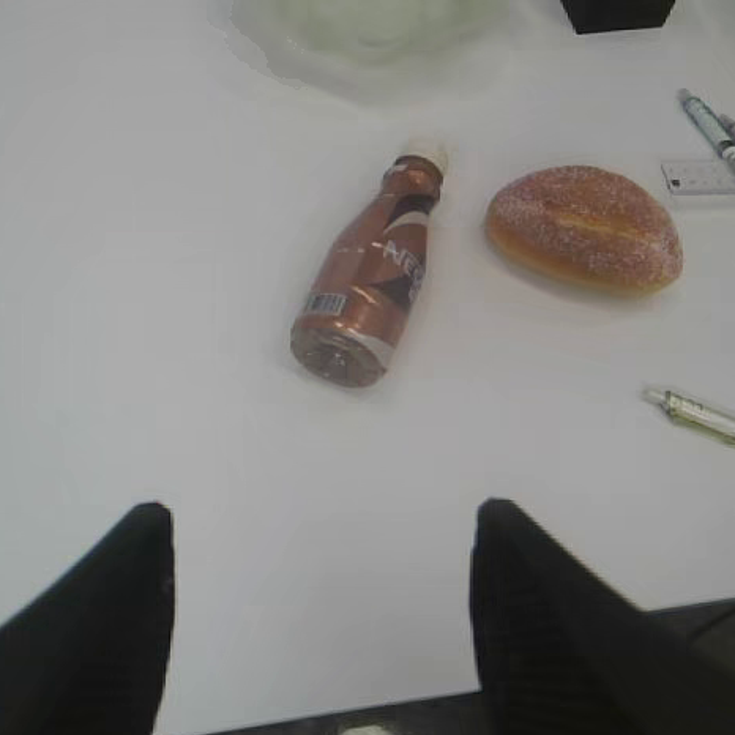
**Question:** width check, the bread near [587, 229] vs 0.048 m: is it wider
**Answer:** yes

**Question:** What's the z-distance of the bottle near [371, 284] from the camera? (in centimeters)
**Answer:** It's 41.7 cm away.

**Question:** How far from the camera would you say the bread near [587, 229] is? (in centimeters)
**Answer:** Maybe 44.2 cm.

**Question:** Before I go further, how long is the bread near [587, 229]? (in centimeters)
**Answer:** I'd put the bread near [587, 229] at 11.4 cm.

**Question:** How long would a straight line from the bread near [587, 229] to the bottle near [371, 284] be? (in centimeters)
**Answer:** About 13.1 cm, straight-line.

